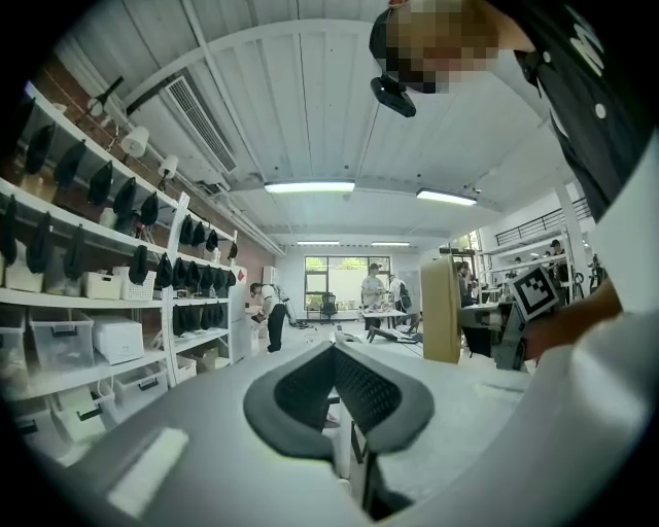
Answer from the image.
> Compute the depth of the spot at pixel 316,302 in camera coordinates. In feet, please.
15.8 feet
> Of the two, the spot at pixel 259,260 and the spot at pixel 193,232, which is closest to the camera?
The spot at pixel 193,232
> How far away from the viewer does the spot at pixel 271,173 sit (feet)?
6.8 feet
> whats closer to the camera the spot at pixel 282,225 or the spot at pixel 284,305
The spot at pixel 284,305
